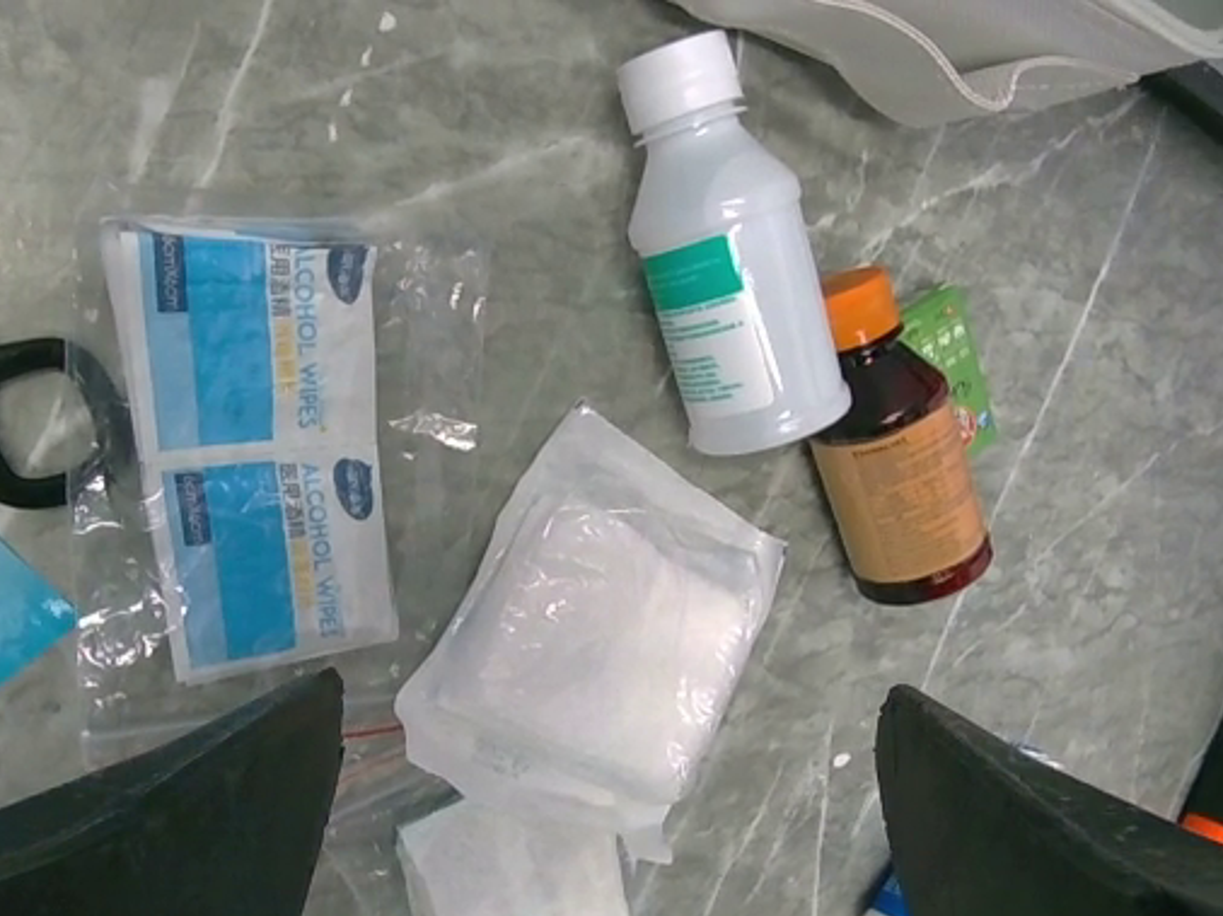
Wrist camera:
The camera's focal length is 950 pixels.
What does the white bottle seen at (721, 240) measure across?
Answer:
1.6 inches
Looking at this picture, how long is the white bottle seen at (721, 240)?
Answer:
3.9 inches
